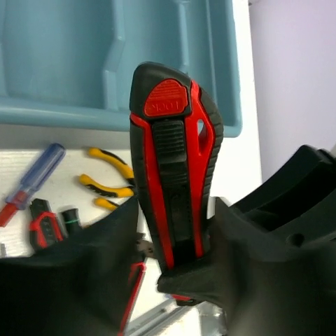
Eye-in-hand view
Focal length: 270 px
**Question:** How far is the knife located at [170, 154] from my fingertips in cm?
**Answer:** 4.4 centimeters

